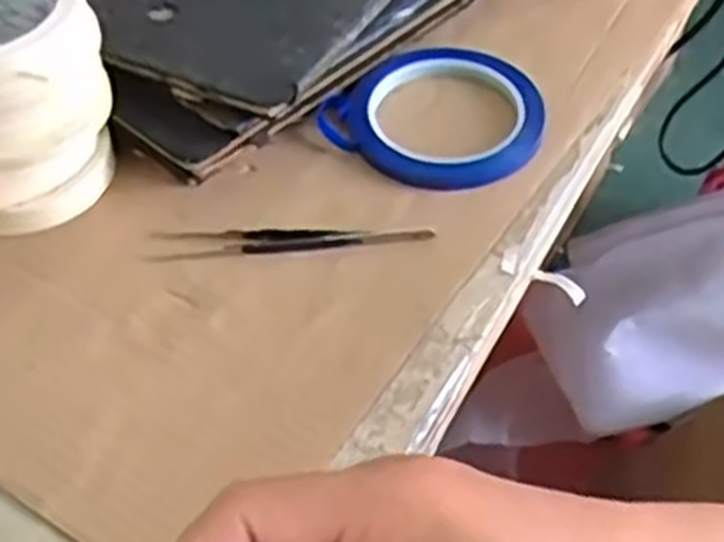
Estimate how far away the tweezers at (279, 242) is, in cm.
46.8
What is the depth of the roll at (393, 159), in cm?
52.2
